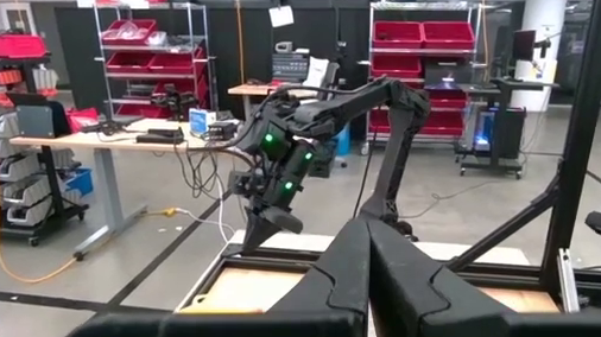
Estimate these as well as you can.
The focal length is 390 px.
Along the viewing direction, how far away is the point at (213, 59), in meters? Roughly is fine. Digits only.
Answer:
4.99
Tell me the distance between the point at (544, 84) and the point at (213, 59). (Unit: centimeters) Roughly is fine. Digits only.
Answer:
379
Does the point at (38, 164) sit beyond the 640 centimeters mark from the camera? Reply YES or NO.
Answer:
NO
